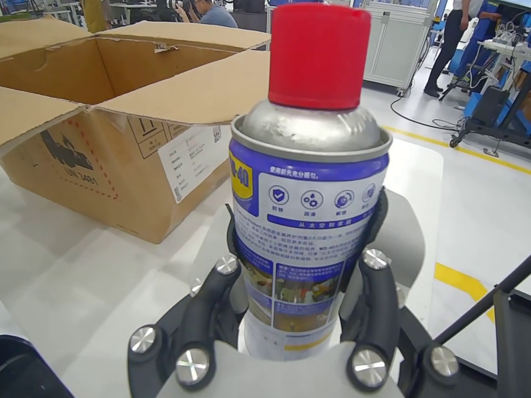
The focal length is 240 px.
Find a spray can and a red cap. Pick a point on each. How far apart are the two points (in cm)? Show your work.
Spray can: at (309, 155), depth ~ 6.9 cm
Red cap: at (320, 44), depth ~ 6.7 cm
Difference across the image ~ 3.3 cm
Depth difference = 6.9 - 6.7 = 0.2 cm
Total distance = sqrt(difference across the image**2 + depth difference**2) = sqrt(3.3**2 + 0.2**2) = 3.3 cm
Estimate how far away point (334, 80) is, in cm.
7.2
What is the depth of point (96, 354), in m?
0.188
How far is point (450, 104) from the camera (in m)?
2.931
